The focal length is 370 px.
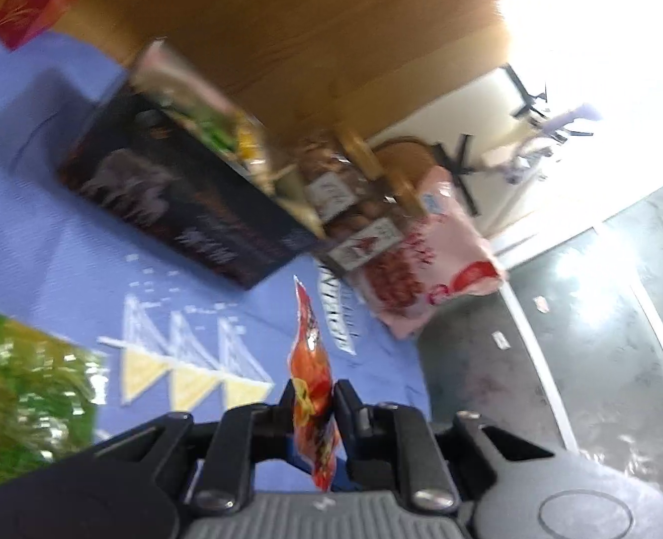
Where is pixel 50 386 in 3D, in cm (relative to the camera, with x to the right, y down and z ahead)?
(-12.4, 4.8, 12.2)

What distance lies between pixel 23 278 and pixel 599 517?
0.227m

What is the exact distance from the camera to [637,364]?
51.8 centimetres

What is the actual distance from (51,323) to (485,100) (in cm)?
60.1

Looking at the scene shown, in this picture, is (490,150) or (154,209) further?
(490,150)

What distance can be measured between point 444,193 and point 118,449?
0.575 metres

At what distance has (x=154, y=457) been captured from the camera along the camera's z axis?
66 millimetres

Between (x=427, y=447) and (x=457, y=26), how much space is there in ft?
1.625

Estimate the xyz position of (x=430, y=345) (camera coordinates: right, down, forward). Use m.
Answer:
(0.224, 0.169, 0.805)

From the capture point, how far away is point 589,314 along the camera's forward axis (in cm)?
61.9

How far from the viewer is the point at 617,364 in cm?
54.5

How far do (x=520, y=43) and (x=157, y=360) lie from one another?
0.584 m

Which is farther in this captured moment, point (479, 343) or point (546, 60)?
point (479, 343)

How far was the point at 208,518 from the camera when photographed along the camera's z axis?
0.166ft

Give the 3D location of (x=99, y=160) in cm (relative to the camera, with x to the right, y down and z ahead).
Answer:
(-14.1, -7.0, 18.8)

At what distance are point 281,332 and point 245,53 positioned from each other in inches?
12.67

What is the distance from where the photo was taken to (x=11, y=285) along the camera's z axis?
12.9cm

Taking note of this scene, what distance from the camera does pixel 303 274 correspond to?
1.514ft

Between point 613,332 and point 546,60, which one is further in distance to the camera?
point 613,332

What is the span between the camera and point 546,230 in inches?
28.98

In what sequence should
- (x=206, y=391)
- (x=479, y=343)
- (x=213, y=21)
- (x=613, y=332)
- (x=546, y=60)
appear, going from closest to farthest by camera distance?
(x=206, y=391) < (x=213, y=21) < (x=546, y=60) < (x=613, y=332) < (x=479, y=343)

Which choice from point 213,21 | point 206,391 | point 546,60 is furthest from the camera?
point 546,60

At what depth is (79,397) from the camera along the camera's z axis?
0.437 ft
